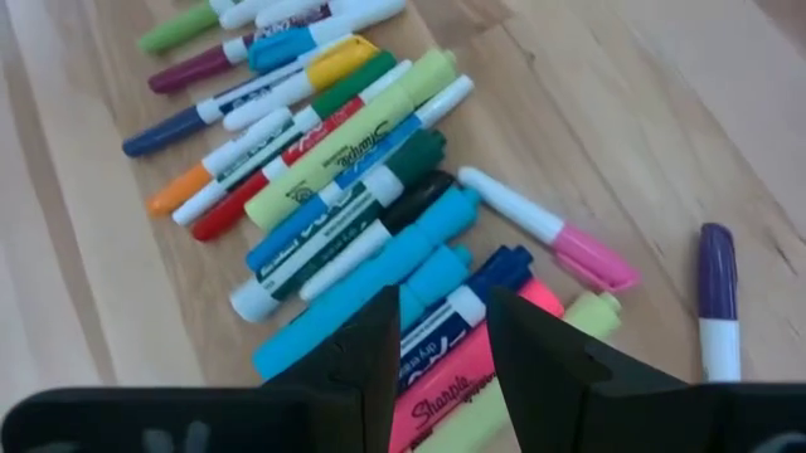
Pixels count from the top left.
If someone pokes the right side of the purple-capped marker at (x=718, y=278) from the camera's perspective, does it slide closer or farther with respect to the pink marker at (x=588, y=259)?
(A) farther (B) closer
(B) closer
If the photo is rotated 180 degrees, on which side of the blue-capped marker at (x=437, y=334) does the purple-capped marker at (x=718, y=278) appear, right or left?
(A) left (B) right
(A) left
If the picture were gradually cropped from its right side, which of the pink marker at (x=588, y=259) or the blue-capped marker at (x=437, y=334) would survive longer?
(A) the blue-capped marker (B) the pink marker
(A) the blue-capped marker
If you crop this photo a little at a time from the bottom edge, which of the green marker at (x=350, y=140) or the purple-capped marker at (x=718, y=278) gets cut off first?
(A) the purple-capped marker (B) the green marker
(A) the purple-capped marker
